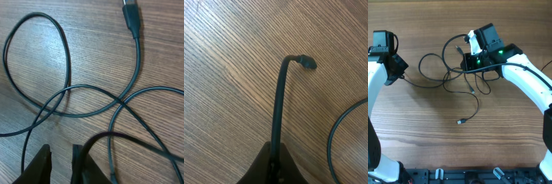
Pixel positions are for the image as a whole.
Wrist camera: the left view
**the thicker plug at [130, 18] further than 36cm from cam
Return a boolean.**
False

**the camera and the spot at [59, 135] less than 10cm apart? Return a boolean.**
False

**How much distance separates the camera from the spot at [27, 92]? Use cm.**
From the lens, the spot at [27, 92] is about 23.2cm away.

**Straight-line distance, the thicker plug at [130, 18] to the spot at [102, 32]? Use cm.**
Between the thicker plug at [130, 18] and the spot at [102, 32], the distance is 3.4cm.

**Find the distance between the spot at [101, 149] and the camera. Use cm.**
From the viewpoint of this photo, the spot at [101, 149] is 20.1cm away.

